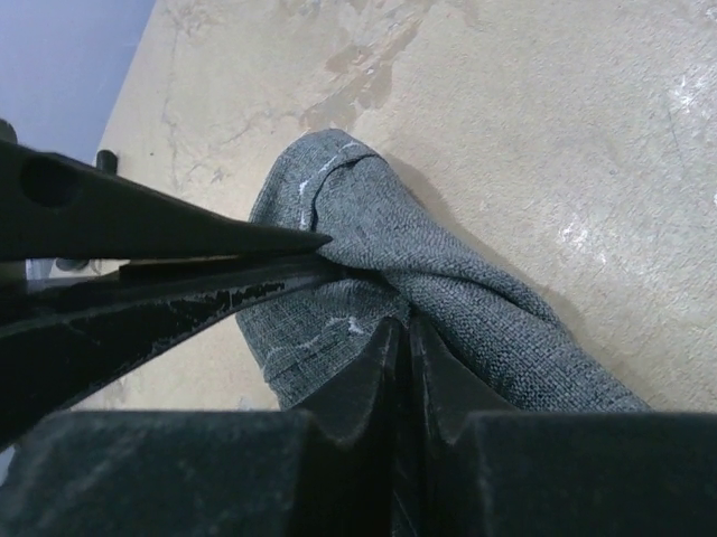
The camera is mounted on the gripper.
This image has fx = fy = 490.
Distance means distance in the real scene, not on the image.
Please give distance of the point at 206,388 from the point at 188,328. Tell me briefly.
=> Roughly 16.3 cm.
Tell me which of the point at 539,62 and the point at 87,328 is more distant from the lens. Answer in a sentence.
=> It would be the point at 539,62.
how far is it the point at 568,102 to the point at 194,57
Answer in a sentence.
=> The distance is about 27.4 cm.
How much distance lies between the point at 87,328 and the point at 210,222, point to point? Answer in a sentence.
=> That's roughly 3.3 cm.
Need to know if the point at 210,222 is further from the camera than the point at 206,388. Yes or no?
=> No
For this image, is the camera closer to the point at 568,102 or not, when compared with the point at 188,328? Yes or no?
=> No
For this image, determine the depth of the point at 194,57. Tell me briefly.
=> Approximately 33.1 cm.
